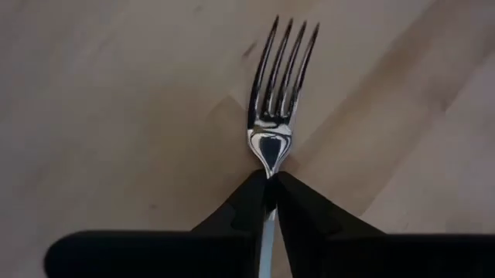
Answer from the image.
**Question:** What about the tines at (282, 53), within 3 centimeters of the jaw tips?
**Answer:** No.

